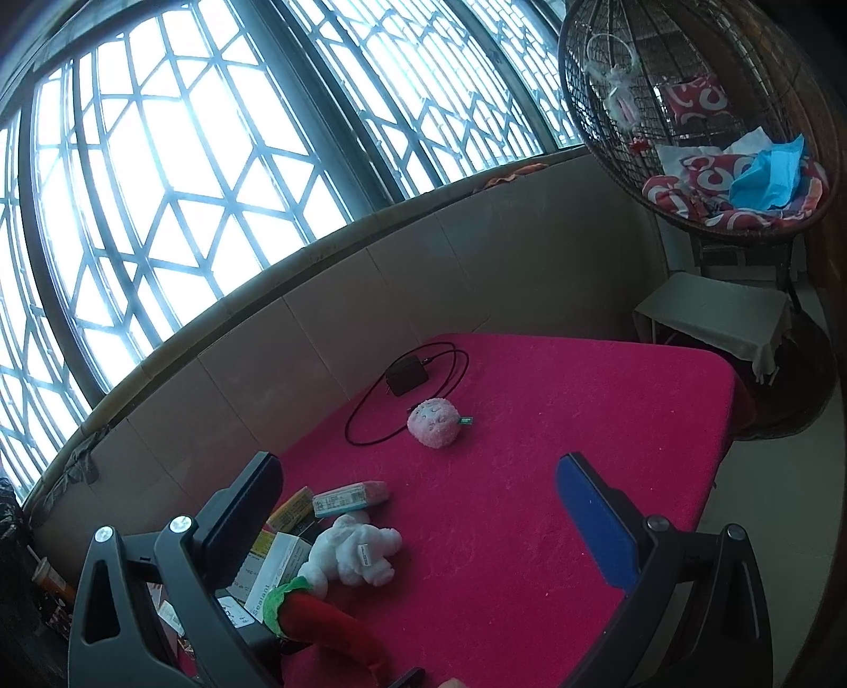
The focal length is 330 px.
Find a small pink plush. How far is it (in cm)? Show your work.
Pixel: (433, 421)
Opposite edges: (418, 440), (453, 405)
Size in the image = √((453 − 418)² + (440 − 405)²) = 49 px
Actual size ≈ 5.9 cm
Distance from the camera = focal length × actual size ÷ size in the image = 330 × 5.9 ÷ 49 = 39.7 cm
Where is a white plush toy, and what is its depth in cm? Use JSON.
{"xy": [351, 550], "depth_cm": 24.7}
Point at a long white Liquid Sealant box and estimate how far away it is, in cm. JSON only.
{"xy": [289, 552], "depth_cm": 27.2}
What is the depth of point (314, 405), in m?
0.62
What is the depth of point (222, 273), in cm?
68.9
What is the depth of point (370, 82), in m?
0.79
